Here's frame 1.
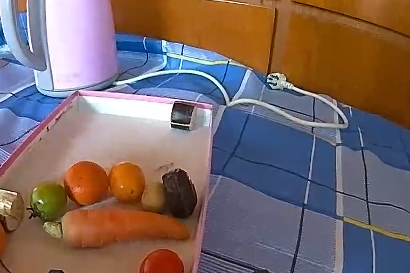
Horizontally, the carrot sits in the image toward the left.
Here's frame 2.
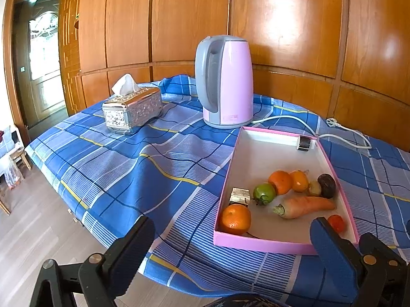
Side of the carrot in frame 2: right.
